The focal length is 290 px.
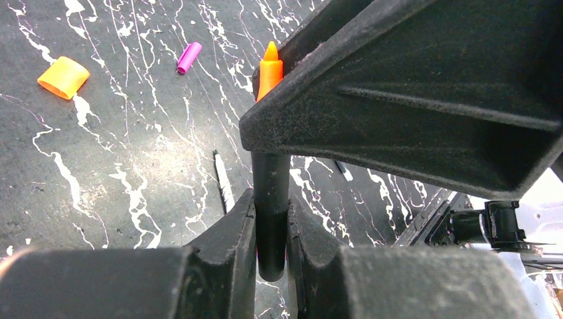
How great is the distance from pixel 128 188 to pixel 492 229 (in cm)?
55.5

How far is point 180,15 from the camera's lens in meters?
0.344

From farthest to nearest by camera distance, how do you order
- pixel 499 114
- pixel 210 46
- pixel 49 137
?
pixel 210 46, pixel 49 137, pixel 499 114

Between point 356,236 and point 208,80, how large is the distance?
0.299 metres

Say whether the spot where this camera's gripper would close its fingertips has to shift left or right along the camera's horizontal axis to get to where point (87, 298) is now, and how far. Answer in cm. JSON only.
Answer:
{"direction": "left", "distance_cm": 1.8}

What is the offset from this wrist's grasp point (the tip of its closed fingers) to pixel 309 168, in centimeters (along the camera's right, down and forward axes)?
(4.9, -0.9, 25.3)

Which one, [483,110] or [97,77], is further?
[97,77]

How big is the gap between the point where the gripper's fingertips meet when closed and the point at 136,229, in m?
0.179

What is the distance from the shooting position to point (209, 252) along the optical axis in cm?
7.3

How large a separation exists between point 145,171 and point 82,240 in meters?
0.079

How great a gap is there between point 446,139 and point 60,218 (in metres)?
0.282

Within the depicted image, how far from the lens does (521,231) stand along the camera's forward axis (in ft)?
1.432

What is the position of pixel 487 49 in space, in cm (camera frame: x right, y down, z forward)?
(4.8, -2.6, 6.4)

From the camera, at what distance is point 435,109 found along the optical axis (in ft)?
0.231

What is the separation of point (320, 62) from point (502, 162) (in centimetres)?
5.5

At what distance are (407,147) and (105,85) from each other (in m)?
0.293

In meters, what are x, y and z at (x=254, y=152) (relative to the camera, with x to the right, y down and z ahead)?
(-0.008, -0.004, 0.105)

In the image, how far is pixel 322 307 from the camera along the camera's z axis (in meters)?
0.048

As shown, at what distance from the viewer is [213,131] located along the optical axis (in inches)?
13.11

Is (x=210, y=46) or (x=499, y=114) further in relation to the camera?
(x=210, y=46)

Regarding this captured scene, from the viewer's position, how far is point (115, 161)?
0.884ft

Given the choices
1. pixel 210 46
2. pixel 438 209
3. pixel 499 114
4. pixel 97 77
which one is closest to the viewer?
pixel 499 114

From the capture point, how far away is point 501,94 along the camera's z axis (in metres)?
0.069

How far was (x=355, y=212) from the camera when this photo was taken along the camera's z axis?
0.432 m

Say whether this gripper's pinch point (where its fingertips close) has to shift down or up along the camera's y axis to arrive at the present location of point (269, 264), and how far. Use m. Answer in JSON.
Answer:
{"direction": "down", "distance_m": 0.027}

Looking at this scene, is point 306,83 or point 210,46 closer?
point 306,83

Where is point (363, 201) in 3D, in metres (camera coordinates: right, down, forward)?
(0.136, 0.061, 0.448)
